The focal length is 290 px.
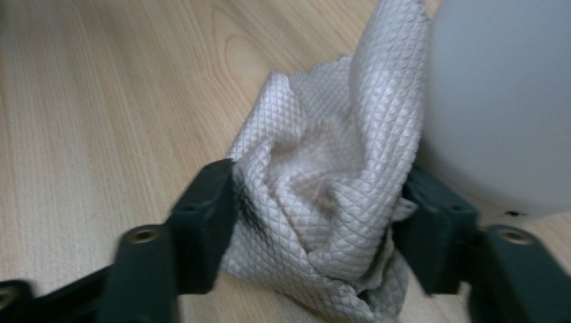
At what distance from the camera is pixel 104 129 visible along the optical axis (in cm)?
13.8

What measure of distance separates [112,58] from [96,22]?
0.112 feet

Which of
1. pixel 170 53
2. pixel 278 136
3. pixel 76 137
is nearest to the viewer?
pixel 278 136

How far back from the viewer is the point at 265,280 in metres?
0.088

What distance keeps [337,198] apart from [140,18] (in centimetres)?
17.3

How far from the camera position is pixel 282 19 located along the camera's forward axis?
0.581 feet

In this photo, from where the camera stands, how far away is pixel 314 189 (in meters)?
0.088

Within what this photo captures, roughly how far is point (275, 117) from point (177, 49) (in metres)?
0.087

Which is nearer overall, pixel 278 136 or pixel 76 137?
pixel 278 136

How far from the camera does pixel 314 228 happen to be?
81 millimetres

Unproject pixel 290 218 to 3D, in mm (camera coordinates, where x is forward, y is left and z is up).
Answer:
(83, -1, -16)

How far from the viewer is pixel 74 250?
0.367 feet

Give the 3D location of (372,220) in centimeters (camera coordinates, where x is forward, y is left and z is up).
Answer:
(7.0, -2.1, -1.4)

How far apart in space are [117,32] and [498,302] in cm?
20.5

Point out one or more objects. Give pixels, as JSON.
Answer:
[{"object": "bunched cloth", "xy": [323, 175]}]

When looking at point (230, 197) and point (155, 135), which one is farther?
point (155, 135)

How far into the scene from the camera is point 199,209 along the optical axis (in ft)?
0.225

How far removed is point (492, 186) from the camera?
0.297 feet
